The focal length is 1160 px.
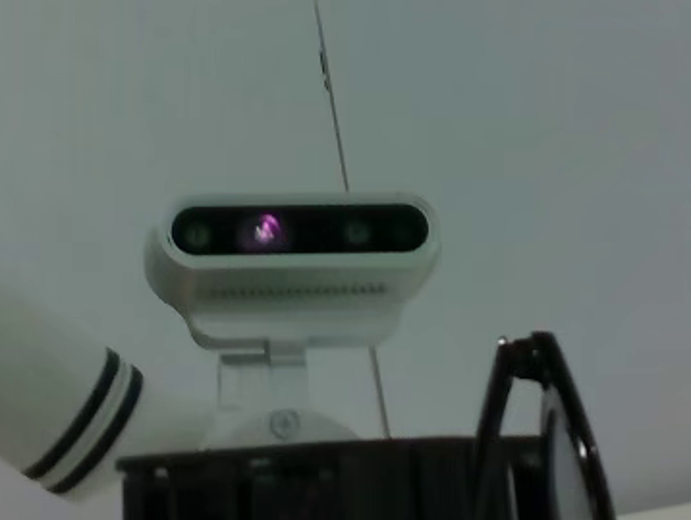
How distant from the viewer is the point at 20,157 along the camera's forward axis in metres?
0.787

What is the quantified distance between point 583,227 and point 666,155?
7.3cm

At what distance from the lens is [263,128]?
2.608 ft

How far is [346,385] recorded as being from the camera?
0.823 m

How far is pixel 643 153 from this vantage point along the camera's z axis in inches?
31.64

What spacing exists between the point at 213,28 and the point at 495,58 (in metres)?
0.193

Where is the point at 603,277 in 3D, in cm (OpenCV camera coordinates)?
(17.7, 1.2, 81.4)

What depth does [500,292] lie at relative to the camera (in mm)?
813

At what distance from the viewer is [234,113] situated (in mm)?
793

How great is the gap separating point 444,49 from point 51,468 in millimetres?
473

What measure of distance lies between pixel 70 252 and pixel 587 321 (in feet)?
1.177

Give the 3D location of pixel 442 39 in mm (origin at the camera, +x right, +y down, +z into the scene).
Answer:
(66, -150, 794)

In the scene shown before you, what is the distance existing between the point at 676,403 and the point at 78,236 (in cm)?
42.7

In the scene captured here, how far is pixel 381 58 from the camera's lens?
794 millimetres

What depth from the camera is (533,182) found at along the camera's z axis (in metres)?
0.806

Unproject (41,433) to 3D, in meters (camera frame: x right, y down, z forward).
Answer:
(-0.105, 0.060, 0.404)

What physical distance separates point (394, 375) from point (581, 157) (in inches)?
7.77

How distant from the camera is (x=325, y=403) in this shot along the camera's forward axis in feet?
2.703
